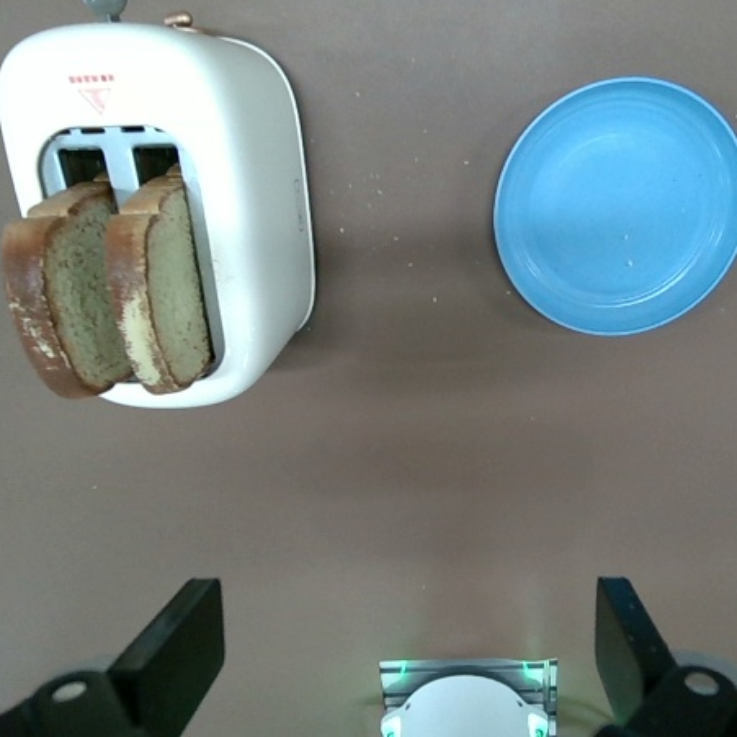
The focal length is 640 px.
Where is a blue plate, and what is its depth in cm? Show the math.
Location: (621, 209)
Edges: (621, 79), (621, 334)
Span in pixels = 334 - 79 = 255 px
Actual span ~ 19.8 cm
Depth = focal length * actual span / span in pixels = 640 * 19.8 / 255 = 49.7 cm
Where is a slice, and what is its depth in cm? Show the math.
Location: (56, 286)
Edges: (55, 195), (73, 395)
Span in pixels = sqrt((73 - 55)**2 + (395 - 195)**2) = 201 px
Actual span ~ 10.5 cm
Depth = focal length * actual span / span in pixels = 640 * 10.5 / 201 = 33.4 cm
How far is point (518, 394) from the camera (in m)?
0.574
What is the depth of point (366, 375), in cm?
56.8
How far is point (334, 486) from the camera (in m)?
0.611
